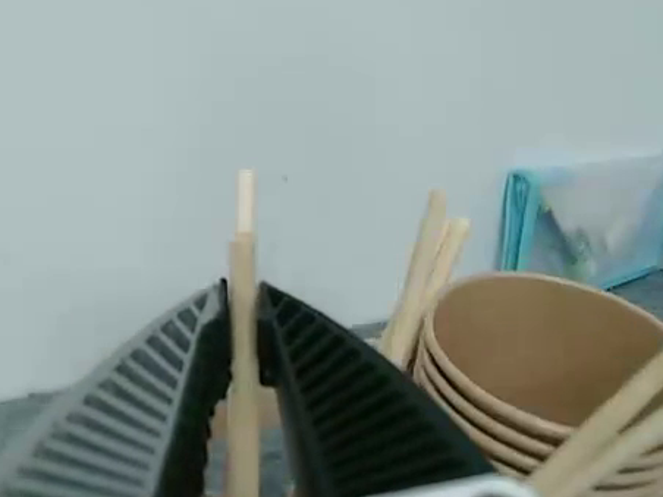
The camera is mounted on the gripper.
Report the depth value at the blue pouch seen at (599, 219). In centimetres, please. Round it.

59 centimetres

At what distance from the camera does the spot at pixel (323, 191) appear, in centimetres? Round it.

43 centimetres

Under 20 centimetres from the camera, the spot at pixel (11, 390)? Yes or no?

No

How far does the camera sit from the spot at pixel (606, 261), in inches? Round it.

25 inches

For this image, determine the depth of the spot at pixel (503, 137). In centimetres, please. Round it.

50 centimetres

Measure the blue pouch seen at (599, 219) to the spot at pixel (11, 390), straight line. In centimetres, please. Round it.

48 centimetres

